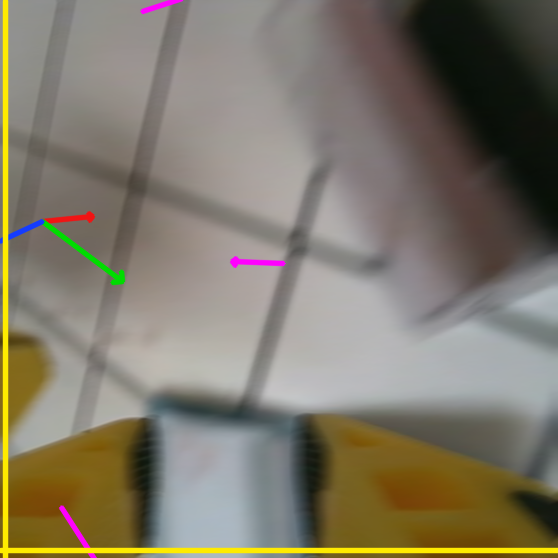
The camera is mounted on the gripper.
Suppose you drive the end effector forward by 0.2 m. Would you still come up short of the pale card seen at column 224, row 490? No
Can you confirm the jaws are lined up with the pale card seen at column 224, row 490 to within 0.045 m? No
